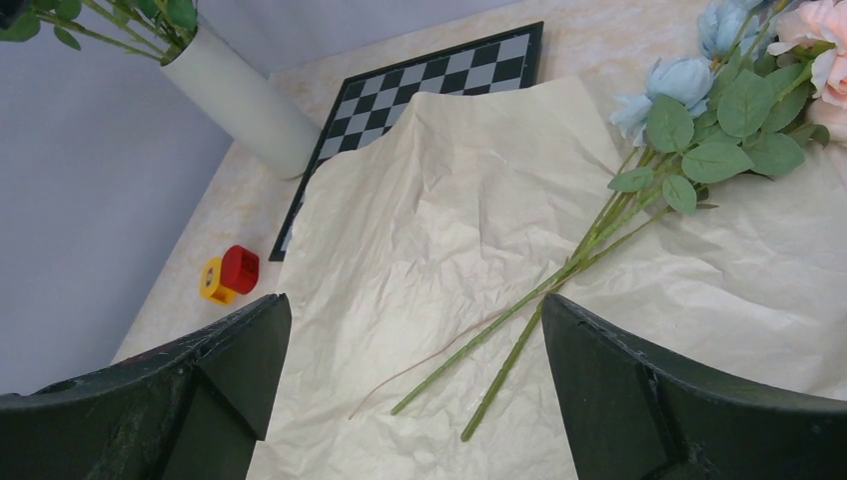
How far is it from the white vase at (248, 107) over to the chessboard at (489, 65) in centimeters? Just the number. 31.0
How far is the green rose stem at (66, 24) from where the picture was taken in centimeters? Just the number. 38.4
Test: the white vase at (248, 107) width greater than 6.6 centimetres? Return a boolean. True
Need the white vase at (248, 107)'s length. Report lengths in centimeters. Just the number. 19.9
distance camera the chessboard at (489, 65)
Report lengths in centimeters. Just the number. 51.9
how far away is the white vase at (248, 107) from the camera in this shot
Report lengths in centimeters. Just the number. 55.3
